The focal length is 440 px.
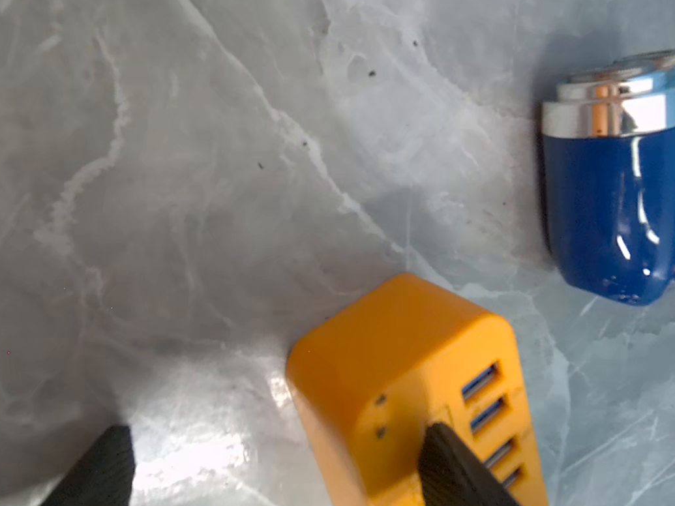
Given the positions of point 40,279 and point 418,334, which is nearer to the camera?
point 40,279

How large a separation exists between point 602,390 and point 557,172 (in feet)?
0.348

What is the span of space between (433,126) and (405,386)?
0.226ft

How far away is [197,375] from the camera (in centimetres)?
10.7

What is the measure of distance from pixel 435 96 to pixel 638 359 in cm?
15.7

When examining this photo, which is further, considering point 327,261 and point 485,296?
point 485,296

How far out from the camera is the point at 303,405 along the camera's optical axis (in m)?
0.115

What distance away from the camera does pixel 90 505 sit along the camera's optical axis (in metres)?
0.071

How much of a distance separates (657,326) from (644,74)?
12.9 centimetres

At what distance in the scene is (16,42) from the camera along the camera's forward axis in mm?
72

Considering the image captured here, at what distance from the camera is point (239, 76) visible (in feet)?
0.314

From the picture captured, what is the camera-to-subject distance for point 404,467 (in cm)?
10.2

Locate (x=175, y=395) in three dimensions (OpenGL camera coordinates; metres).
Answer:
(-0.040, -0.032, -0.105)

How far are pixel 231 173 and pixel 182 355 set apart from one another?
42mm

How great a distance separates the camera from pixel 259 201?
0.105 metres

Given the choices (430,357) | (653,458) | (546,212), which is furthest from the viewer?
(653,458)

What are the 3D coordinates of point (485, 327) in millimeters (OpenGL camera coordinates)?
(32, -15, -107)

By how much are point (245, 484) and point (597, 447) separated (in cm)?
16.1

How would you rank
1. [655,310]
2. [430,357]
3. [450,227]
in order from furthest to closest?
[655,310]
[450,227]
[430,357]

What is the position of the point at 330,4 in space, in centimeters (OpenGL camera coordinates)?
(-0.2, 5.8, -10.4)

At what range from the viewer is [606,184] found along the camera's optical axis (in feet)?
0.440

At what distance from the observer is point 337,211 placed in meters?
0.117

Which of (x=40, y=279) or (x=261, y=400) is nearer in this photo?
(x=40, y=279)
